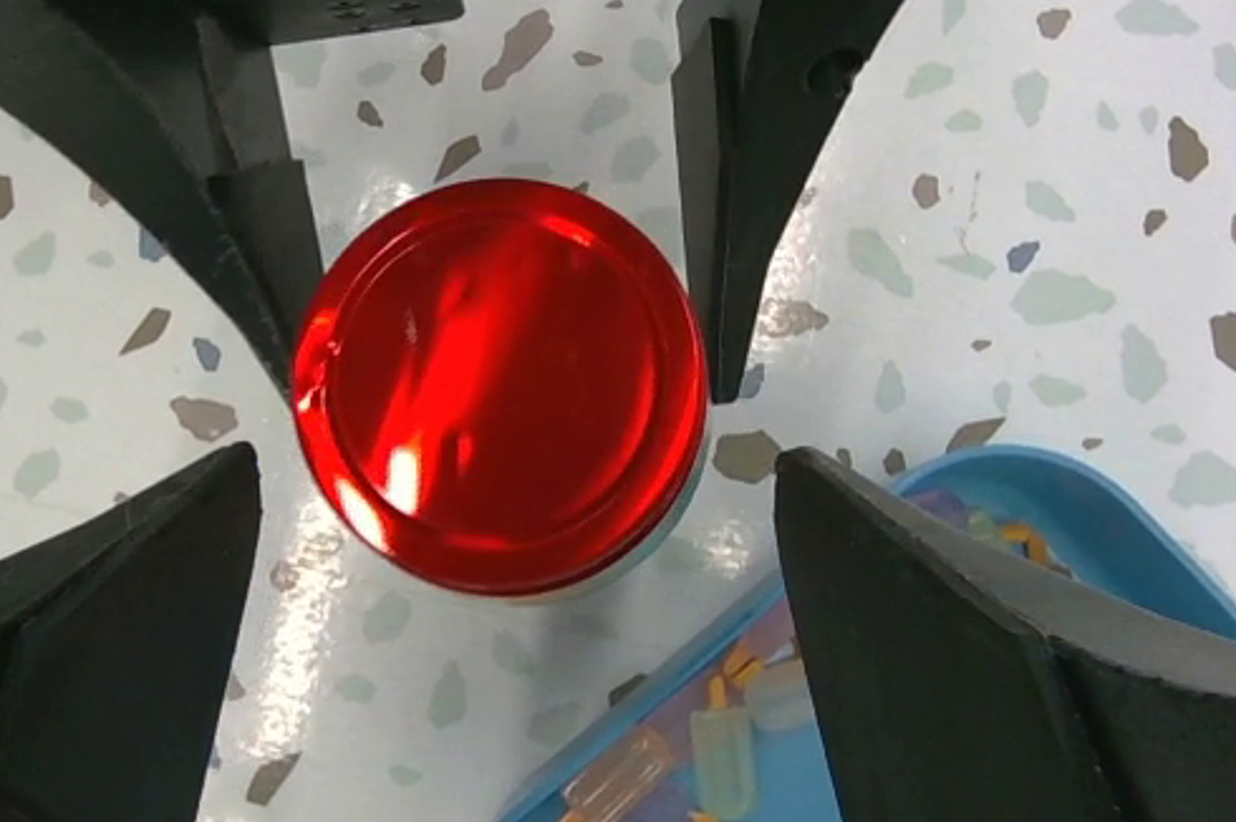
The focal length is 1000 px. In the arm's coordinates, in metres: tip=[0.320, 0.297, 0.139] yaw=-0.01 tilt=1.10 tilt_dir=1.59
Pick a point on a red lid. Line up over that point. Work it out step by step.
Red lid: pixel (505, 376)
Where the gripper would land: (512, 472)
Gap right in the picture: about 0.000 m
Gap up in the picture: about 0.013 m
Picture right, in the arm's axes = (cos(yaw), sin(yaw)) = (cos(-0.01), sin(-0.01)) = (1.000, -0.010)
Picture up, in the arm's axes = (-sin(yaw), cos(yaw)) = (0.010, 1.000)
Move = gap right * picture right + gap up * picture up = 0.000 * (1.000, -0.010) + 0.013 * (0.010, 1.000) = (0.000, 0.013) m
New position = tip + move = (0.320, 0.297) + (0.000, 0.013) = (0.320, 0.310) m
Length of the move = sqrt(0.000^2 + 0.013^2) = 0.013 m
Lined up before moving (within 0.02 m)? 0.013 < 0.02, so yes
